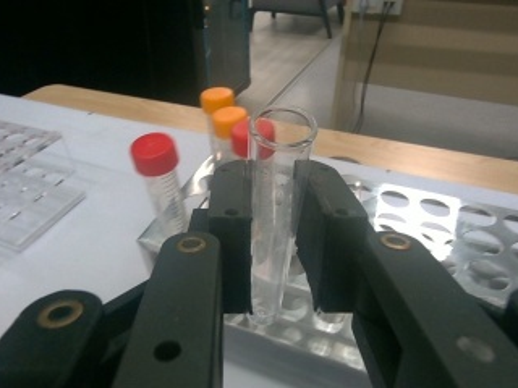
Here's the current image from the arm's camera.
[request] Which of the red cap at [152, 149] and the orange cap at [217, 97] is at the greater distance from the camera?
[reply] The orange cap.
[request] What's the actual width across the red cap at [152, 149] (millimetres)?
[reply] Best guess: 19 millimetres.
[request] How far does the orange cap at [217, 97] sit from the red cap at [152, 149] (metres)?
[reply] The distance is about 0.074 metres.
